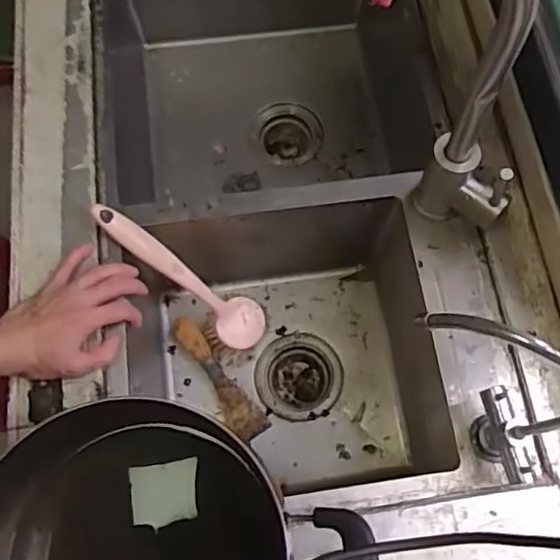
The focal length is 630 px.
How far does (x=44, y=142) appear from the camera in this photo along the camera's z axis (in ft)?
2.321

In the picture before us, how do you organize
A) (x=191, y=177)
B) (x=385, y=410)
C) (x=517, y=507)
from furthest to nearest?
(x=191, y=177)
(x=385, y=410)
(x=517, y=507)

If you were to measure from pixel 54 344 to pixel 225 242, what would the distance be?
229 millimetres

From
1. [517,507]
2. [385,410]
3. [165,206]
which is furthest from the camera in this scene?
[385,410]

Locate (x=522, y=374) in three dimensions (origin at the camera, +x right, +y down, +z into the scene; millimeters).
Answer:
(241, 94, 614)

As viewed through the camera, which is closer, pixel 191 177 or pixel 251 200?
pixel 251 200

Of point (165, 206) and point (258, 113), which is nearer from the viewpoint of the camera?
point (165, 206)

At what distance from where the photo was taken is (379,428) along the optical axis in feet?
2.535

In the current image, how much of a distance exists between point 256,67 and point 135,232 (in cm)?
43.7

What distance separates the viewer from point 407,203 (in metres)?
0.677

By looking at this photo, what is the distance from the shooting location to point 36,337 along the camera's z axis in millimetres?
586

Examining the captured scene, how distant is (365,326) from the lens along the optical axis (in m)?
0.817

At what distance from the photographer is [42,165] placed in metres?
0.700

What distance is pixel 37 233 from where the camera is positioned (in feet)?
2.182

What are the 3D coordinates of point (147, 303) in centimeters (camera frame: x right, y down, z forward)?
(-17.0, 3.1, 81.8)

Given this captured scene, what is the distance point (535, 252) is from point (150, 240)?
0.413 metres

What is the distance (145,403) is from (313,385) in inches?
15.22

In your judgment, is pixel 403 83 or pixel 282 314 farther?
pixel 403 83

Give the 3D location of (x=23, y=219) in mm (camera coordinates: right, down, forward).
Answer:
(-270, -64, 674)

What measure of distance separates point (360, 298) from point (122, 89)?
1.601 ft

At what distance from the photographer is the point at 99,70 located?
0.741 metres

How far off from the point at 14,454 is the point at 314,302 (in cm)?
44.2

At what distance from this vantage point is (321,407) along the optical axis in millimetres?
781
